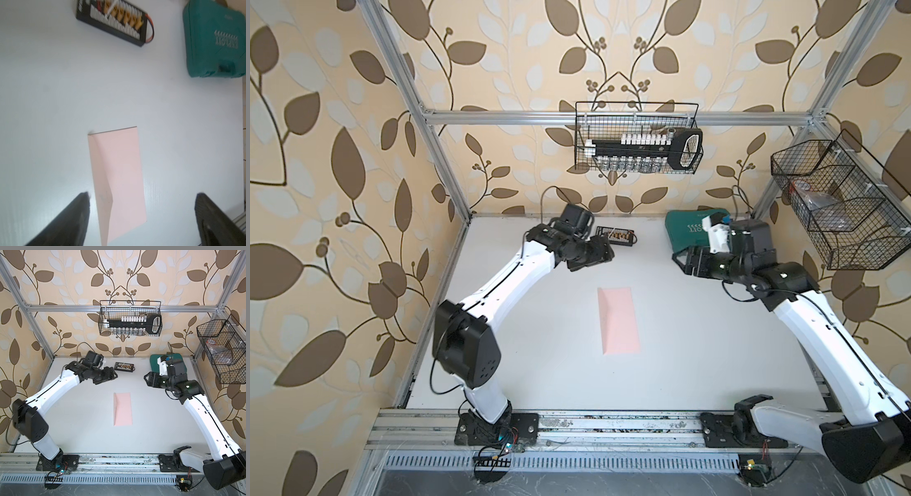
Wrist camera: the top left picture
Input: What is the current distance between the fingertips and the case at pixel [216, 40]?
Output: About 434 mm.
